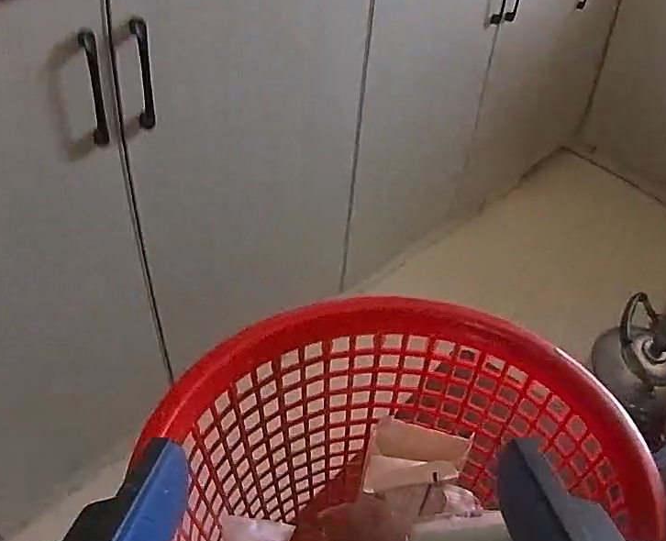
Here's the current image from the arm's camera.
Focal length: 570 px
depth reading for the spot at pixel [554, 313] - 47.3 inches
the spot at pixel [147, 54] z-depth - 20.5 inches
camera-nearest of the spot at pixel [125, 183] and the spot at pixel [343, 236] - the spot at pixel [125, 183]
the spot at pixel [125, 183] → the spot at pixel [554, 313] length - 38.0 inches
farther of the spot at pixel [271, 524] and the spot at pixel [397, 59] - the spot at pixel [397, 59]
